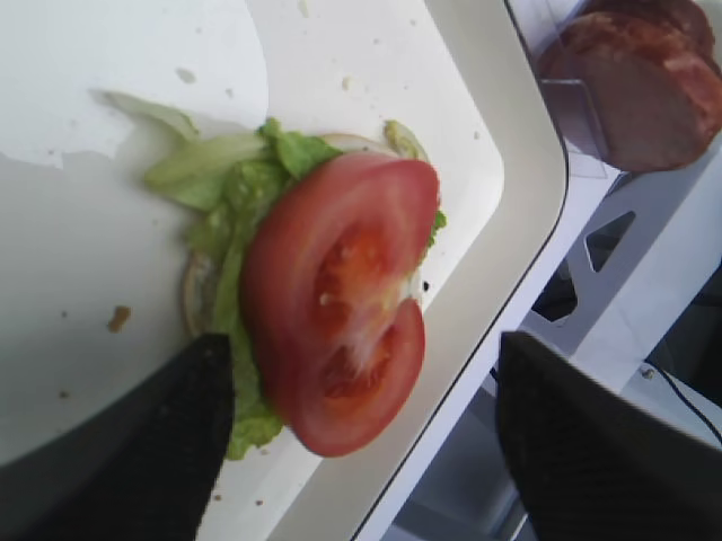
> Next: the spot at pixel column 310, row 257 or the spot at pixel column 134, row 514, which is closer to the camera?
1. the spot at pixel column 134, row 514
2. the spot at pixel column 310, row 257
1. the spot at pixel column 134, row 514
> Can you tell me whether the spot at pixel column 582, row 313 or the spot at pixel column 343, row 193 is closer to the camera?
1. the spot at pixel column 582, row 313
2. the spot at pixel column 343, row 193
2. the spot at pixel column 343, row 193
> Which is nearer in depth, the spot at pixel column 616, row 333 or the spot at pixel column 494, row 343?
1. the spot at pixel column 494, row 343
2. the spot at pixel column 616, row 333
1. the spot at pixel column 494, row 343
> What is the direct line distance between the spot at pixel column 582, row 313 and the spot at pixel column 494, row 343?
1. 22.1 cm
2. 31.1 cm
1. 22.1 cm
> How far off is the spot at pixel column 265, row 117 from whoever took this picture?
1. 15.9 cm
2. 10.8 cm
1. 15.9 cm
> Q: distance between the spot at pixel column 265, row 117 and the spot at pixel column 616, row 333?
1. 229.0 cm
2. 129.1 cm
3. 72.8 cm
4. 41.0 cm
4. 41.0 cm
